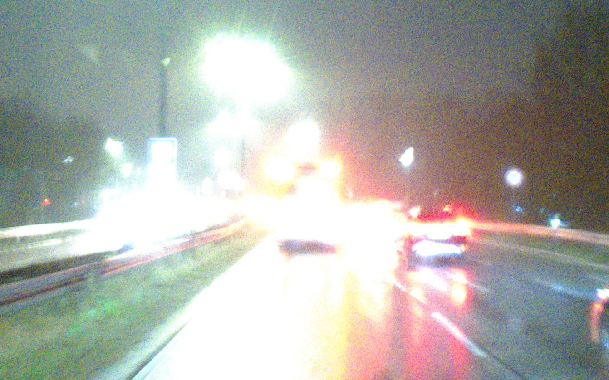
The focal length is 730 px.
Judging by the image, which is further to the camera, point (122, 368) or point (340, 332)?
point (340, 332)

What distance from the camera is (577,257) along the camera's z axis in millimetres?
23673

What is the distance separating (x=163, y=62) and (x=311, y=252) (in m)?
11.3

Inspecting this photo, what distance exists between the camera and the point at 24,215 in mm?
39881

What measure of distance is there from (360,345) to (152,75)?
35.2 feet

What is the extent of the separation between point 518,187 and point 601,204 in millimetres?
5894

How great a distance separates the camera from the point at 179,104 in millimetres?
17525

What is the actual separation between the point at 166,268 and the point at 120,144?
3706 millimetres

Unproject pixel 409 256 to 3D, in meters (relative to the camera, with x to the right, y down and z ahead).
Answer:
(3.00, 1.82, 20.74)

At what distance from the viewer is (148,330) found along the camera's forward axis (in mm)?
9200

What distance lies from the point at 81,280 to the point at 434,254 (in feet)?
42.3

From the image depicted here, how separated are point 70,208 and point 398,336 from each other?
52.2 meters

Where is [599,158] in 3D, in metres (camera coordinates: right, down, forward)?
(13.33, -1.37, 32.61)

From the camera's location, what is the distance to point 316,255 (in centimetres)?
2693

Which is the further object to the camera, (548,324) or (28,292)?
(548,324)

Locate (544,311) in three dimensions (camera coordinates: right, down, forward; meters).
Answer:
(3.72, 1.80, 11.18)

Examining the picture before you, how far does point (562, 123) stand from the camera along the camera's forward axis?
46288 mm

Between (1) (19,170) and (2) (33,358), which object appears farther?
(1) (19,170)

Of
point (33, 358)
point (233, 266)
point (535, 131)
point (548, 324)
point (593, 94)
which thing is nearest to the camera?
point (33, 358)

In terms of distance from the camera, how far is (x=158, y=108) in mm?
17475

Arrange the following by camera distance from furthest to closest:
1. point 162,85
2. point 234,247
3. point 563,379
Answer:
point 234,247 > point 162,85 > point 563,379

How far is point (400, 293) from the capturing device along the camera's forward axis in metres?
13.9

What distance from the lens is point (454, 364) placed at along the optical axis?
24.2ft
